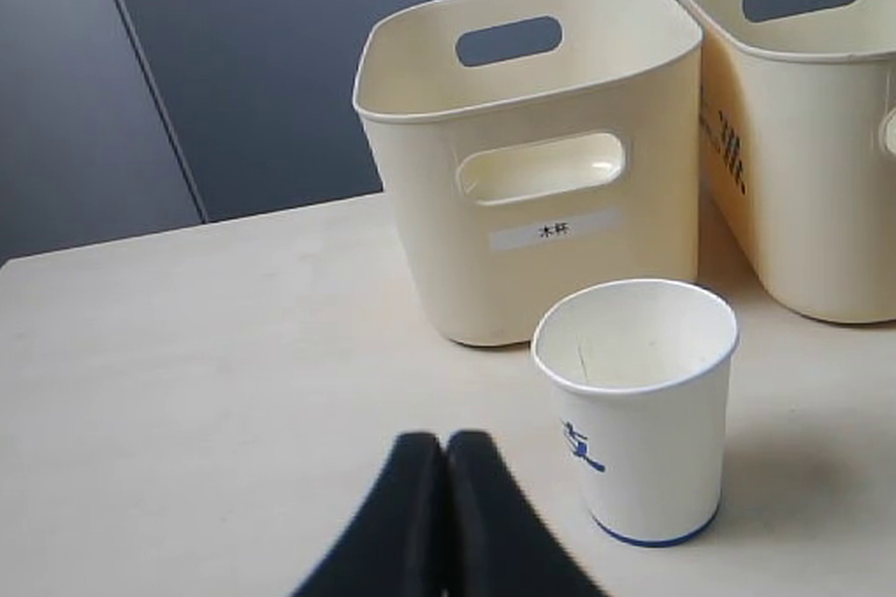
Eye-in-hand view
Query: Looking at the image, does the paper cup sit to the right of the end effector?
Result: yep
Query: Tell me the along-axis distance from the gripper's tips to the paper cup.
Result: Looking down the gripper's axis, the fingertips are behind the paper cup by 0.254 m.
